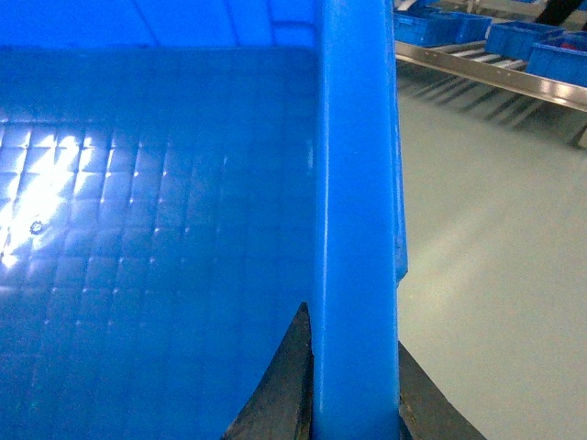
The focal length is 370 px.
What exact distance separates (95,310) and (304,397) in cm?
21.2

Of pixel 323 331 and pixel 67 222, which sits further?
pixel 67 222

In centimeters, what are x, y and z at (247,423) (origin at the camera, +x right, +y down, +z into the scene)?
(-0.9, 3.2, 6.0)

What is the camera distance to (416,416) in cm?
6.1

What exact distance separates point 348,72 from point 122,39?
0.26 m

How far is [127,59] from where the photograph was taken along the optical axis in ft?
0.93

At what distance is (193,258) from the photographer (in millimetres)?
235

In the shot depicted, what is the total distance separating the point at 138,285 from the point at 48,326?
2.43 inches

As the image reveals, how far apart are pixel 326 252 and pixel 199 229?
0.18 metres

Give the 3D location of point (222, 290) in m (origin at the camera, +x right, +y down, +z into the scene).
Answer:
(-0.048, 0.039, 0.228)

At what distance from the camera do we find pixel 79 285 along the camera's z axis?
0.774 ft

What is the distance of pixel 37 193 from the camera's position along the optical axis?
0.839ft

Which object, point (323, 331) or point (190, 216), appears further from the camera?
point (190, 216)

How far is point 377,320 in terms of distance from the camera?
7.1 cm

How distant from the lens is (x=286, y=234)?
236 millimetres

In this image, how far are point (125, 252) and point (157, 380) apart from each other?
84 mm

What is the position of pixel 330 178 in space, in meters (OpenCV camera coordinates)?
(0.006, -0.010, 0.076)

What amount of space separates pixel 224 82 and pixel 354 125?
218 mm

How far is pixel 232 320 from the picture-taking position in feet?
0.73

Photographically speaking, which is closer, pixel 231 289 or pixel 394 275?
pixel 394 275

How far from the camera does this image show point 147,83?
27.6 cm
